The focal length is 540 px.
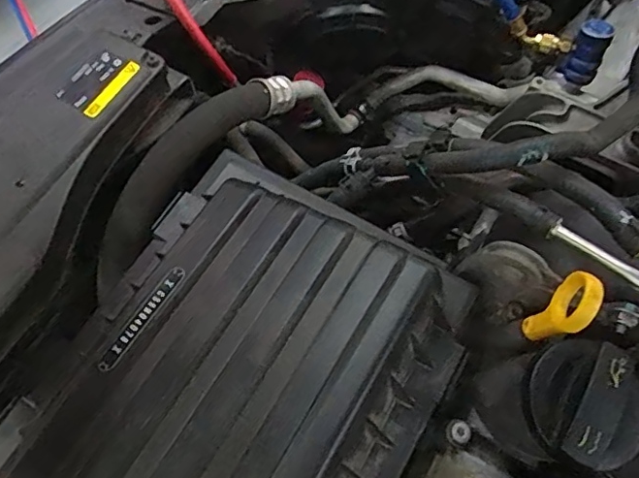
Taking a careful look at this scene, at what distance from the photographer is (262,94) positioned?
44.1 centimetres

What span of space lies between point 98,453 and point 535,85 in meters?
0.448

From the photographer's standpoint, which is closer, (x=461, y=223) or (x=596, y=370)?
(x=596, y=370)

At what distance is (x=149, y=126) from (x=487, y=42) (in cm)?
32.3

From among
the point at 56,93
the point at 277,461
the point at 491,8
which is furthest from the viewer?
the point at 491,8

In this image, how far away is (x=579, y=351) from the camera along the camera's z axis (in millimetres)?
280

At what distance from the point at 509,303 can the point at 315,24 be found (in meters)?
0.324

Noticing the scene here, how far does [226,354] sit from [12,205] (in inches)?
7.77

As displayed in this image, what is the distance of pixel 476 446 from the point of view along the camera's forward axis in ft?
1.071

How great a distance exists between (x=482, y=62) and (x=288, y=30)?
0.195 m

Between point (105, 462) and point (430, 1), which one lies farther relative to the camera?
point (430, 1)

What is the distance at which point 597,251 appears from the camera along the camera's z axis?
30.4 centimetres

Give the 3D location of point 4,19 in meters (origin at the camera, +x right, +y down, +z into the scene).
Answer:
(-0.770, -0.535, 1.321)

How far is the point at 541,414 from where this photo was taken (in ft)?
0.890

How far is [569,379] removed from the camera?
0.274 m

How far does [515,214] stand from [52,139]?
31.5cm

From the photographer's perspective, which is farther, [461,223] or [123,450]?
[461,223]

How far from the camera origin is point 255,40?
1.693 ft

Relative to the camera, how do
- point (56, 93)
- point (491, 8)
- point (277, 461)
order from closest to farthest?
point (277, 461)
point (56, 93)
point (491, 8)

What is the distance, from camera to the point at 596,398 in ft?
0.871

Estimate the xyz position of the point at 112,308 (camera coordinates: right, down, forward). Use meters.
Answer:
(-0.127, 0.043, 0.332)

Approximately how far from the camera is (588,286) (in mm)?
287

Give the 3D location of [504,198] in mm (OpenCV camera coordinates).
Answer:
(114, -25, 333)
